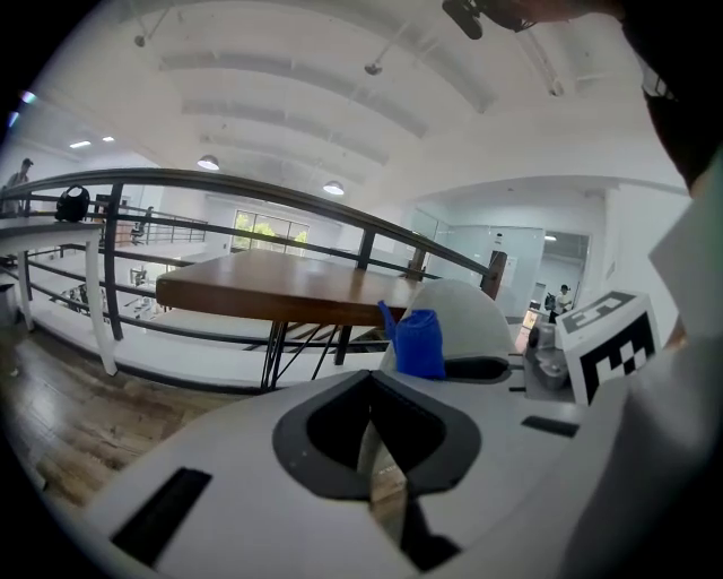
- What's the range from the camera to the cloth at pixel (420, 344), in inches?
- 5.3 in
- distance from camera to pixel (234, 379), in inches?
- 26.9 in
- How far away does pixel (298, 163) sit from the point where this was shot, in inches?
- 171.6 in
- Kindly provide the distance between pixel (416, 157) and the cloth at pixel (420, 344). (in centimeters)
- 408.9 cm
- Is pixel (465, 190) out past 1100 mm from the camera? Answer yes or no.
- Yes
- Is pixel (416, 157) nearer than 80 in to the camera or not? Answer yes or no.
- No
